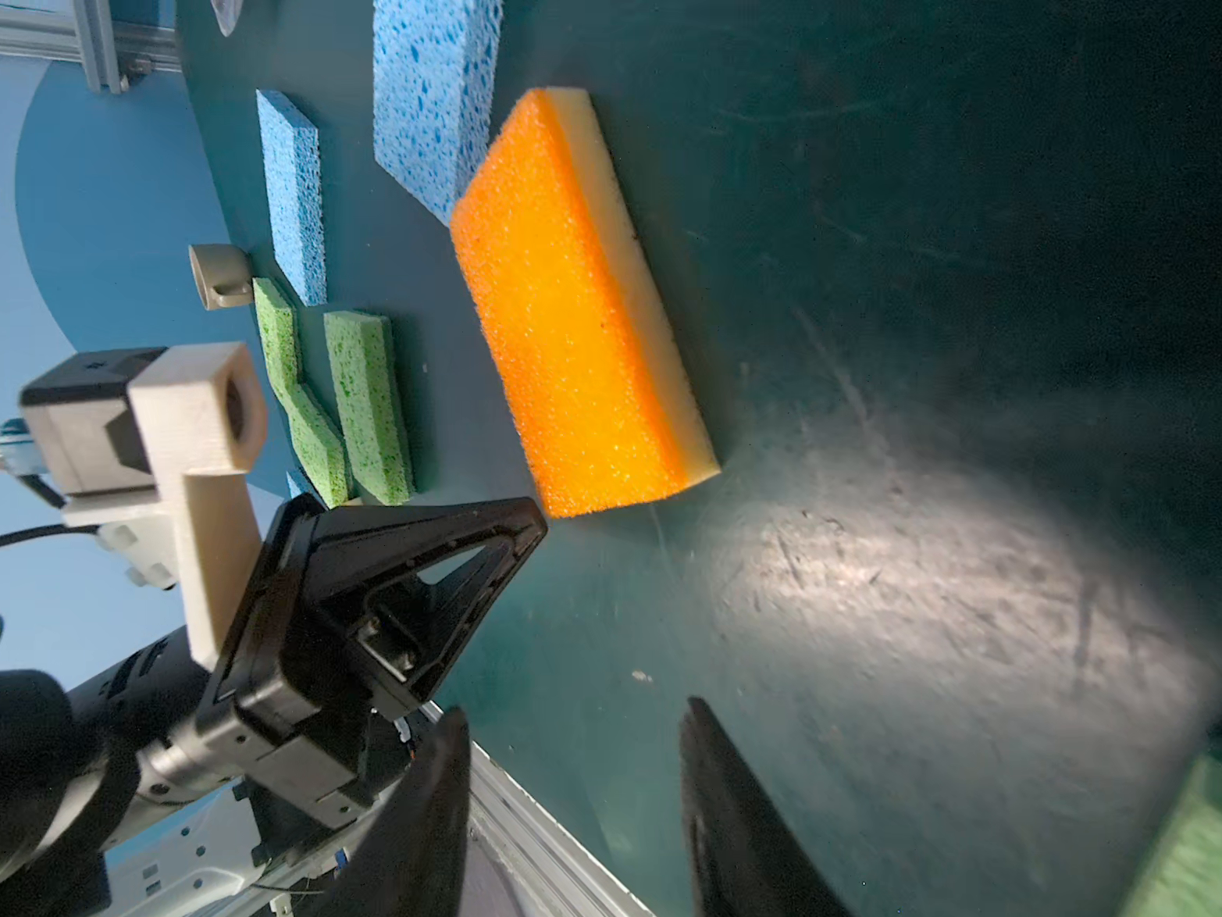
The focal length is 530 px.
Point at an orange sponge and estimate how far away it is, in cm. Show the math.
Pixel: (562, 287)
Endpoints: (505, 124), (636, 502)
Apparent span = √((636 - 505)² + (502 - 124)²) = 400 px
Physical span ≈ 11.4 cm
Distance = focal length · physical span / apparent span = 530 · 11.4 / 400 = 15.1 cm
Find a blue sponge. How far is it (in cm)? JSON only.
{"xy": [291, 141], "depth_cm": 34.1}
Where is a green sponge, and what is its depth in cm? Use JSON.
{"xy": [359, 337], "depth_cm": 31.6}
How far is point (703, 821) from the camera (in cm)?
7.1
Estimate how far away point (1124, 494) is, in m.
0.090
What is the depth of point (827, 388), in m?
0.126
